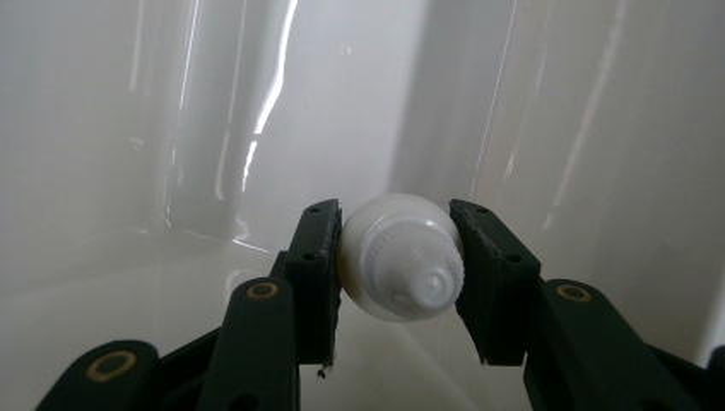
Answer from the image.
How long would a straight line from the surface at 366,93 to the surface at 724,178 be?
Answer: 178 mm.
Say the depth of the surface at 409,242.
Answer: 83 mm.
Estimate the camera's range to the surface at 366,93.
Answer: 180 mm.
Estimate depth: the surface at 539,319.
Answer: 69 mm.
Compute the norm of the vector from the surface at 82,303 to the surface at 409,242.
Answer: 202 mm.
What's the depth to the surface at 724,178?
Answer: 178 mm.
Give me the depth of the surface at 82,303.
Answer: 197 mm.
